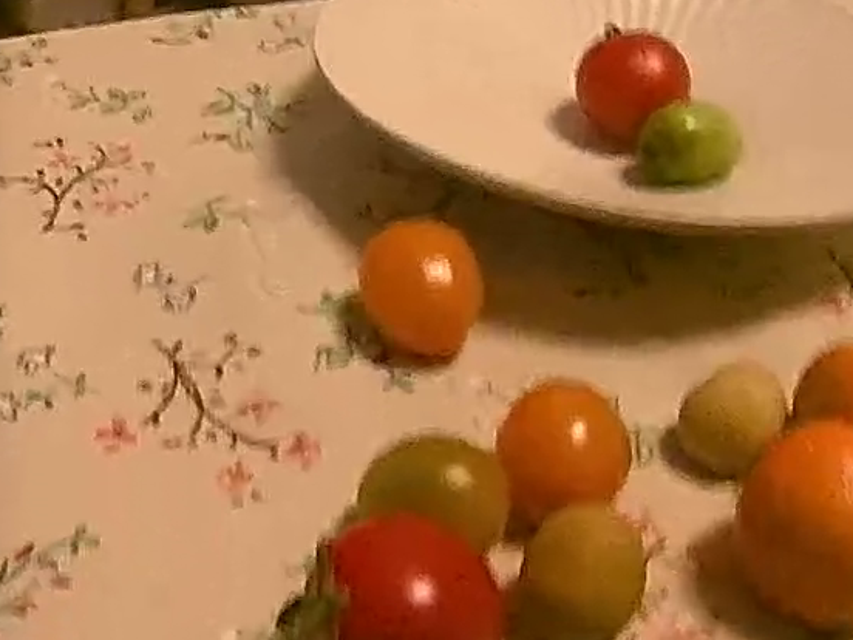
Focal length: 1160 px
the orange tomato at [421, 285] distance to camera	11 inches
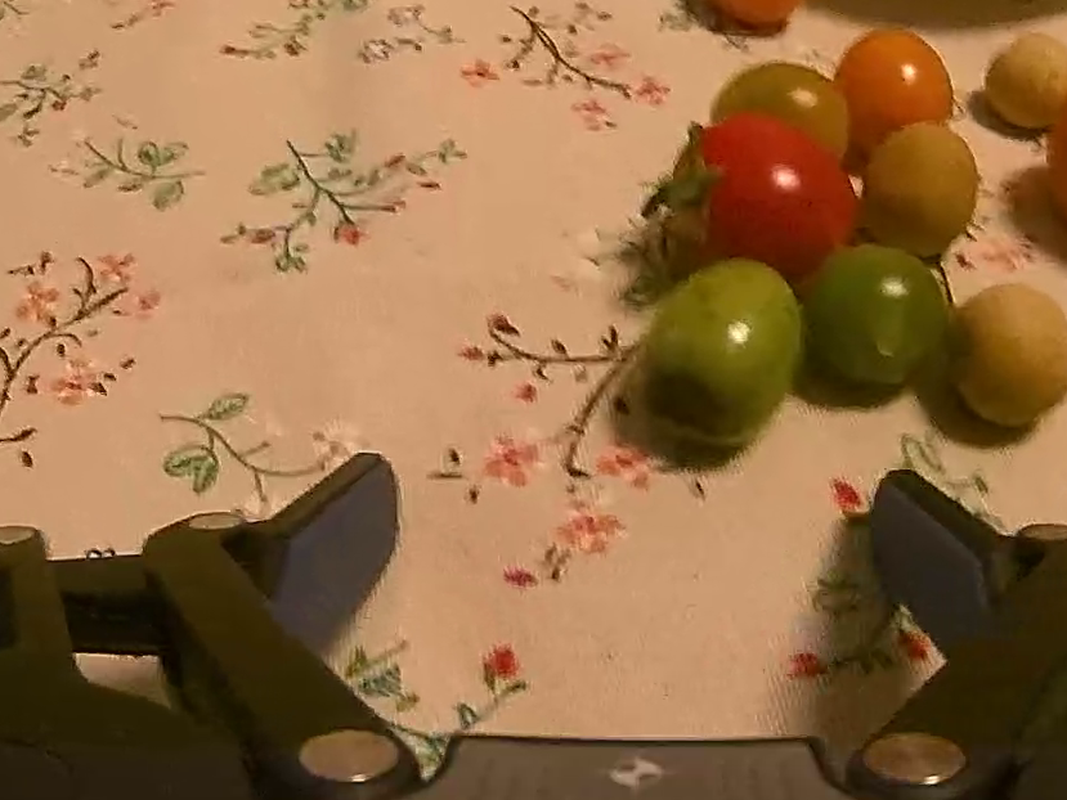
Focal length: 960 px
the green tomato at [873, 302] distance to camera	7 inches
